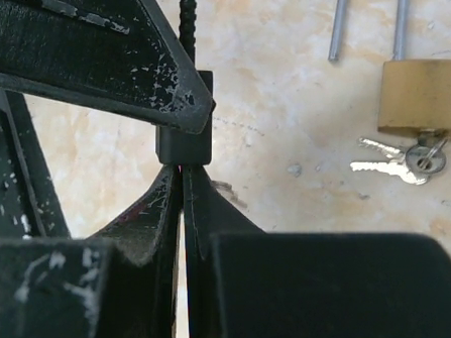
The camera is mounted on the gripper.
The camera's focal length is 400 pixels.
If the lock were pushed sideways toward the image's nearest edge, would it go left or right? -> right
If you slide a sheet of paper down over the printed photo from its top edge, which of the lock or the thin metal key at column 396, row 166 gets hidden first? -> the lock
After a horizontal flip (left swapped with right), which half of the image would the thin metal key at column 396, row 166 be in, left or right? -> left
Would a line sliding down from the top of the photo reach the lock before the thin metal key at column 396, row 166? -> yes
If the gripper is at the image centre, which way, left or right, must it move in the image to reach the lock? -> right
